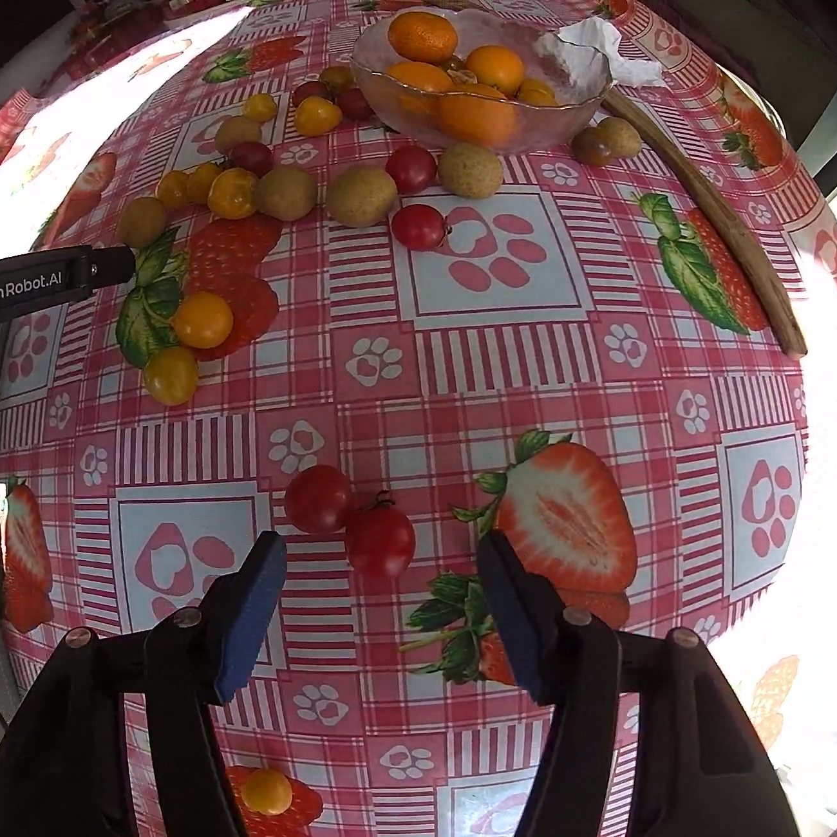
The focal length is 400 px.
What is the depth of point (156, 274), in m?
0.16
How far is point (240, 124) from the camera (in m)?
0.16
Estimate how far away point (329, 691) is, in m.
0.12
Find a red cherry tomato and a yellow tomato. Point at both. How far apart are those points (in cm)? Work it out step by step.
Red cherry tomato: pixel (320, 498), depth ≈ 11.4 cm
Yellow tomato: pixel (202, 320), depth ≈ 13.2 cm
Offset across the image ≈ 7.8 cm
Depth offset = 13.2 - 11.4 = 1.8 cm
Straight-line distance = √(offset across the image² + depth offset²) = √(7.8² + 1.8²) = 8.0 cm
